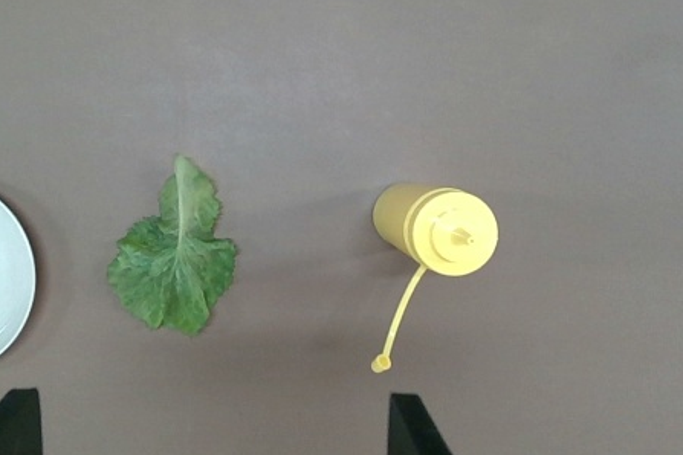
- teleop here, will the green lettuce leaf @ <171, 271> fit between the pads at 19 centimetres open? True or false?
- True
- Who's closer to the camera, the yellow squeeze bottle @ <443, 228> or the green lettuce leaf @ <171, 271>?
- The yellow squeeze bottle
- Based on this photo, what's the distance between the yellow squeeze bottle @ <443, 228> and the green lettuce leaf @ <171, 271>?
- About 0.277 metres
